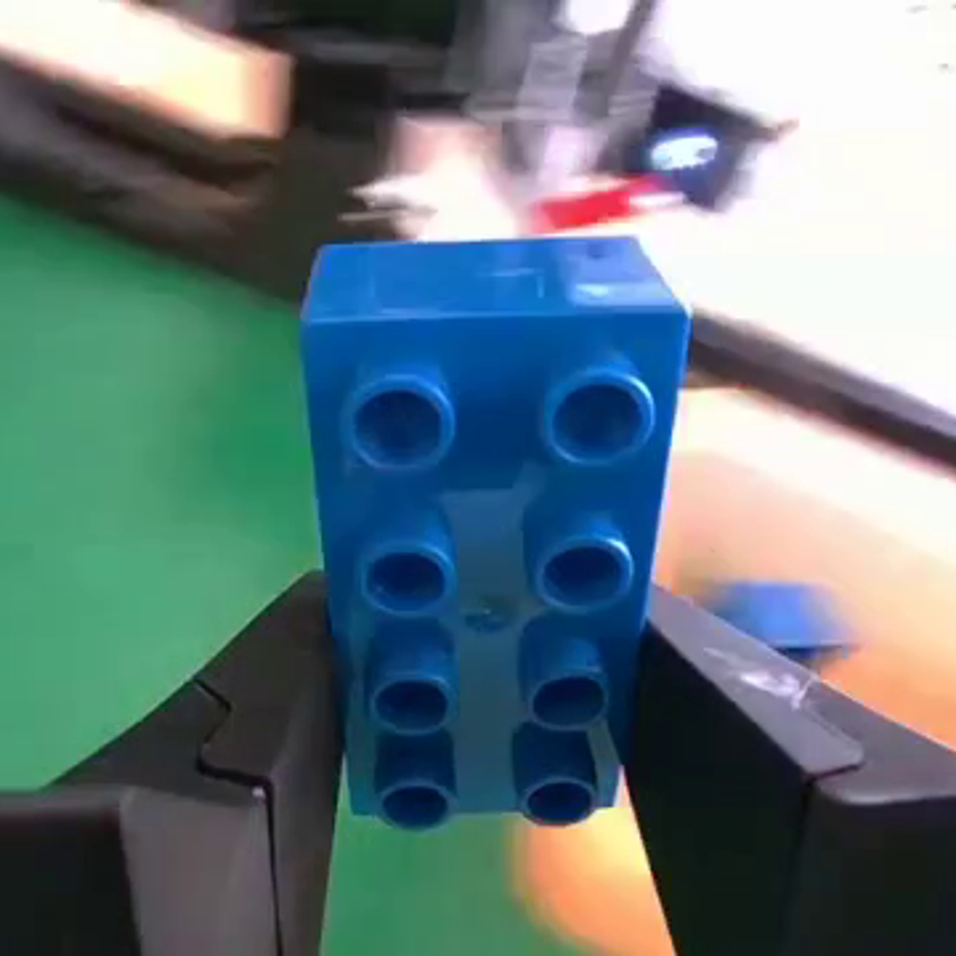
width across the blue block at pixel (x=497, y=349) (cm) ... 3
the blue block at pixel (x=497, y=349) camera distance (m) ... 0.07
